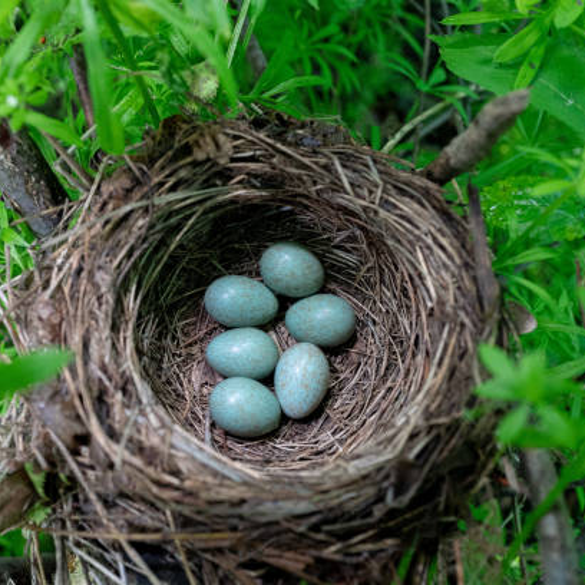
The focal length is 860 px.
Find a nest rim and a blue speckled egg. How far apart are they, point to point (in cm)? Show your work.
Nest rim: at (184, 436), depth ~ 27.3 cm
Blue speckled egg: at (301, 379), depth ~ 32.9 cm
Offset across the image ~ 4.5 cm
Depth offset = 32.9 - 27.3 = 5.6 cm
Straight-line distance = sqrt(offset across the image**2 + depth offset**2) = sqrt(4.5**2 + 5.6**2) = 7.2 cm
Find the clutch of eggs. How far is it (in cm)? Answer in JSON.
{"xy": [261, 349], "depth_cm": 34.2}
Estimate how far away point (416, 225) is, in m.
0.29
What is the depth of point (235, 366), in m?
0.34
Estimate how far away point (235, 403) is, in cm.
32.3
